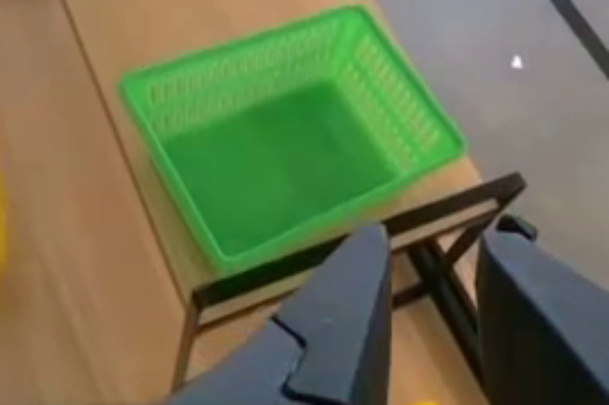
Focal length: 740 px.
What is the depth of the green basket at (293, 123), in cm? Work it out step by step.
True size ≈ 11.4 cm
Edge pixels: (252, 36), (344, 220)
Apparent size = √((344 − 252)² + (220 − 36)²) = 206 px
Distance = focal length × true size / apparent size = 740 × 11.4 / 206 = 41.0 cm
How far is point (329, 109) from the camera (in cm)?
46.0
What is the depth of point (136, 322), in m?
0.50
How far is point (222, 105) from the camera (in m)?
0.43
